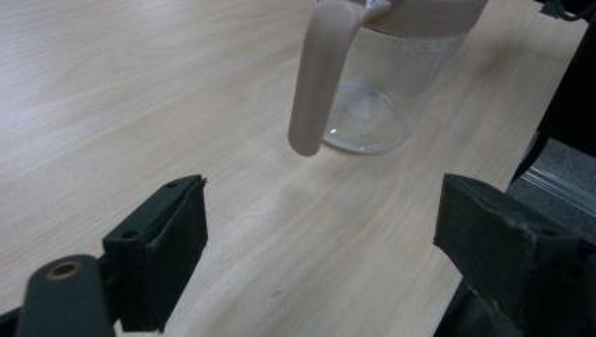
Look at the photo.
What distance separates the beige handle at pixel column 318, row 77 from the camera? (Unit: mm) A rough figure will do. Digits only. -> 120
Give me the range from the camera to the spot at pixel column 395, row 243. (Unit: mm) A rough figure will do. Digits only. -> 151
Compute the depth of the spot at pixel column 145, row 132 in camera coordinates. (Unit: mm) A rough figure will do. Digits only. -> 178
